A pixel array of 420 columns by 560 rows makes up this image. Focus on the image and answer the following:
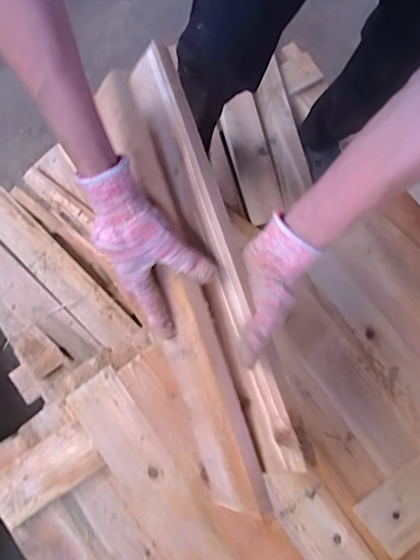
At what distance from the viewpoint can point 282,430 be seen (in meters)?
0.429

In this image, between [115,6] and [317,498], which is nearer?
[317,498]

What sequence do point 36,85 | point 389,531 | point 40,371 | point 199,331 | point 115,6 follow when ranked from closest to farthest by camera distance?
point 36,85
point 199,331
point 389,531
point 40,371
point 115,6

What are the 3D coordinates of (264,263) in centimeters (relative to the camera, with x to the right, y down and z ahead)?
(5.5, -1.6, 43.0)

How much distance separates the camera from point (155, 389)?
2.136ft

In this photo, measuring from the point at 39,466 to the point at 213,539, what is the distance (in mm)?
275

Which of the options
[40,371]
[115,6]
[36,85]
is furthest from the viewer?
[115,6]

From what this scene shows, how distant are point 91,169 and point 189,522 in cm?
50.0

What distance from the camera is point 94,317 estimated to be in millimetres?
943

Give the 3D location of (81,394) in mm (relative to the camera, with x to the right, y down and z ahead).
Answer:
(-192, 170, 649)

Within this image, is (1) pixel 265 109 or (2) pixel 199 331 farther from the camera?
(1) pixel 265 109

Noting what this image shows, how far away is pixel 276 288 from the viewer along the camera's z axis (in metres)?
0.417

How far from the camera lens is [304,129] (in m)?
1.006

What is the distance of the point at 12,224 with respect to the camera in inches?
38.68

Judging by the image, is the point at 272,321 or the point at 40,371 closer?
the point at 272,321

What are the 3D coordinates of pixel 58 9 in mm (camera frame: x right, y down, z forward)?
(-119, -213, 349)

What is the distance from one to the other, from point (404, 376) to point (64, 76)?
60.1cm

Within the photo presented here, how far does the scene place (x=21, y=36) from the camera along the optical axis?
0.336m

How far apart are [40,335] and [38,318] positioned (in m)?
0.039

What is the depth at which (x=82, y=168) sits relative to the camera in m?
0.389

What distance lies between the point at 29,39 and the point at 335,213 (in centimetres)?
28.5

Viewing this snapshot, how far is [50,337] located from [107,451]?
0.371 metres

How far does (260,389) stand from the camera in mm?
437
